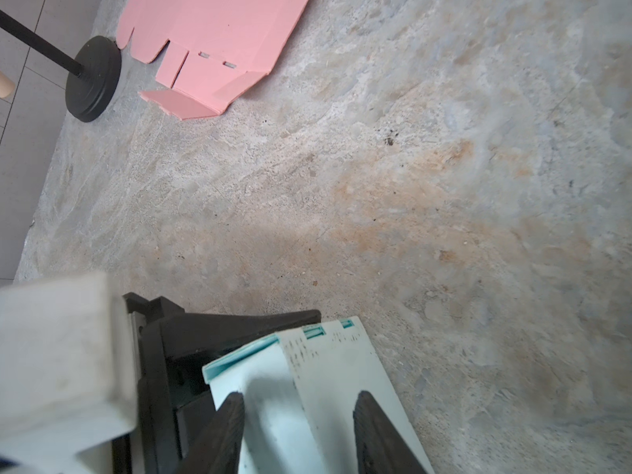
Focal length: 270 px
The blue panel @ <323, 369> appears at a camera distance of 10cm.
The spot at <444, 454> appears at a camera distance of 15cm.
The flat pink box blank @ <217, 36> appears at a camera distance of 29cm.
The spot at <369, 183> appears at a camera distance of 20cm.
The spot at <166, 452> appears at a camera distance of 9cm.
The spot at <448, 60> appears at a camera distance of 19cm.
